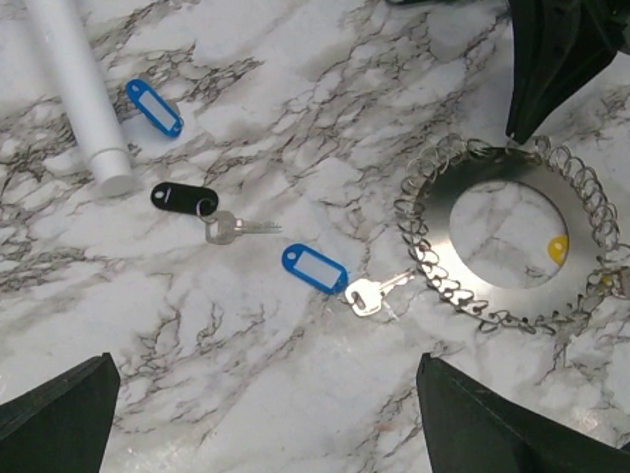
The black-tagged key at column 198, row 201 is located 0.26 meters from the end effector's fingertips.
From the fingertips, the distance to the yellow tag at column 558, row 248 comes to 0.32 meters.
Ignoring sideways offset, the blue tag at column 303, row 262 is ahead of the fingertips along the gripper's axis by 0.18 meters.
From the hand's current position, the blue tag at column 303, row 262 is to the right.
